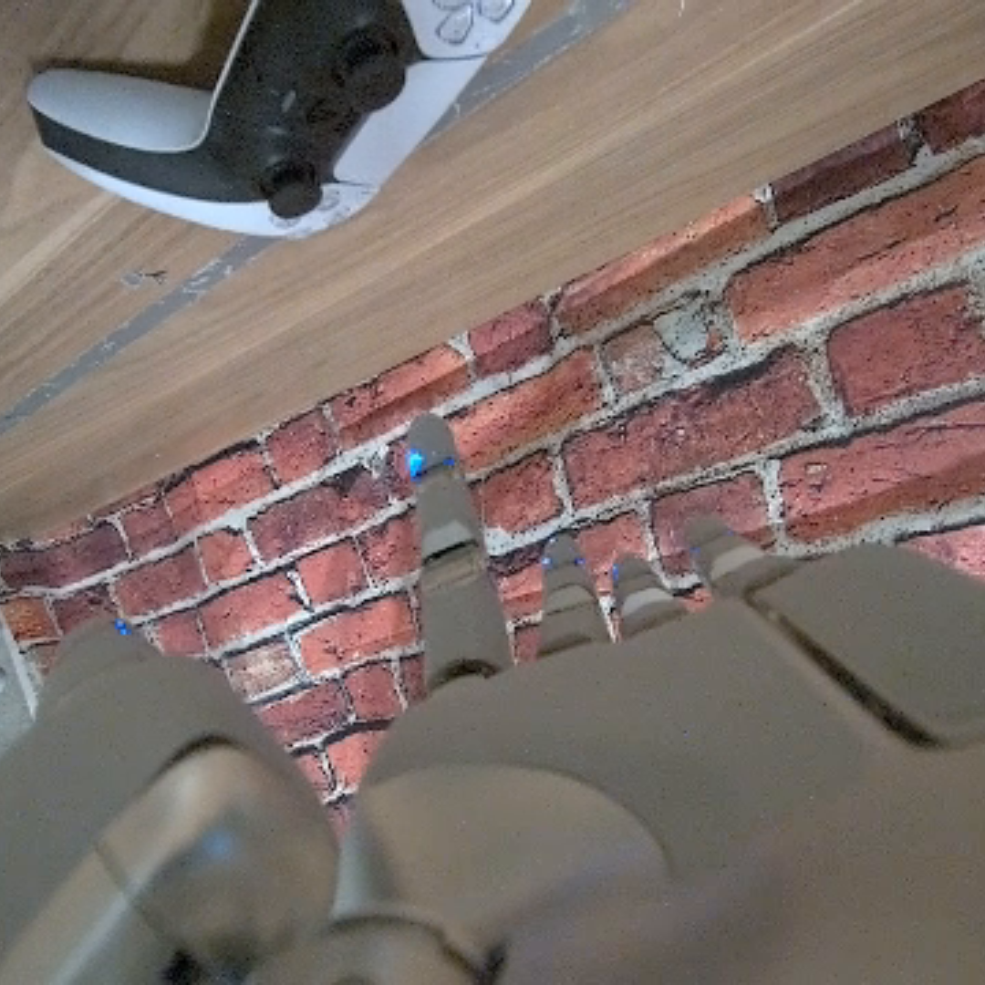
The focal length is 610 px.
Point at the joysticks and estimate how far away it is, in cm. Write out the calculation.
Location: (294, 99)
Opposite edges: (34, 119), (439, 119)
Size in the image = 439 - 34 = 405 px
Actual size ≈ 12.7 cm
Distance = focal length × actual size / size in the image = 610 × 12.7 / 405 = 19.1 cm
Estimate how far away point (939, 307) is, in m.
0.39
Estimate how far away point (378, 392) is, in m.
0.66
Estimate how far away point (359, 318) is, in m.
0.46
